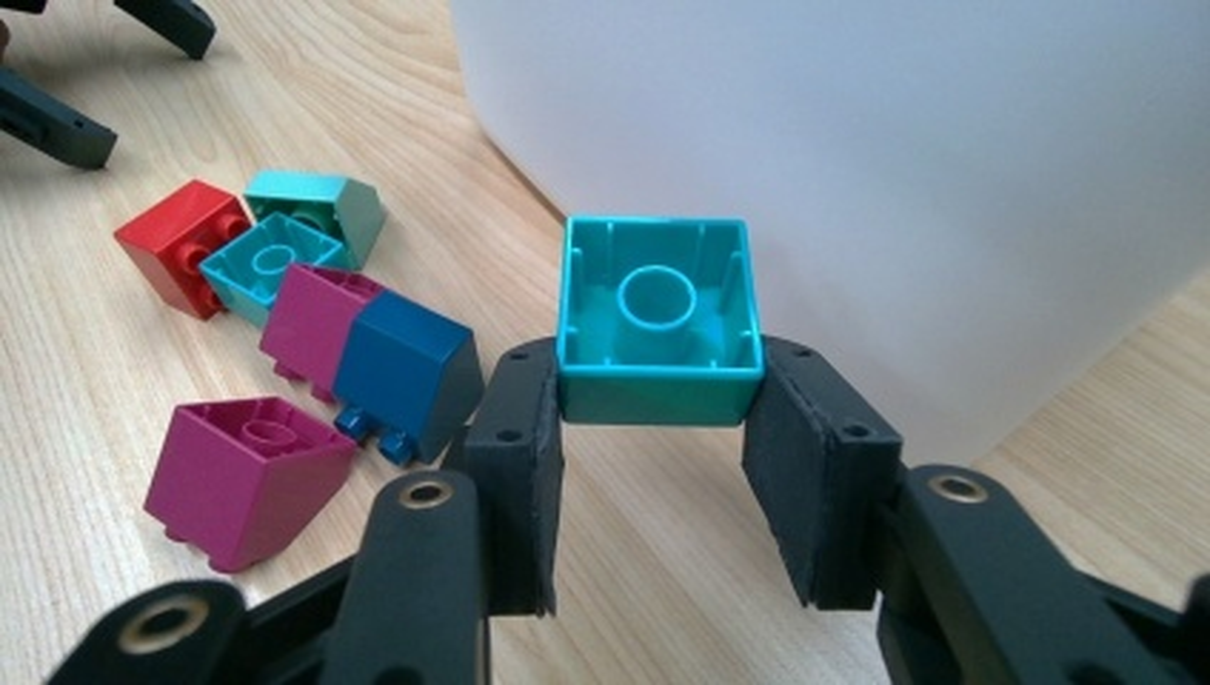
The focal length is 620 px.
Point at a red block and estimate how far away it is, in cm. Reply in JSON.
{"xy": [195, 221], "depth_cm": 19.2}
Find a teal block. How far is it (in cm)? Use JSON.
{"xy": [657, 341], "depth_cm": 9.8}
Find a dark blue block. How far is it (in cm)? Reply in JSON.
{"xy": [409, 378], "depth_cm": 16.4}
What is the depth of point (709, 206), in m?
0.15
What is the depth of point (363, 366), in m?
0.17
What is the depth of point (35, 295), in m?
0.21
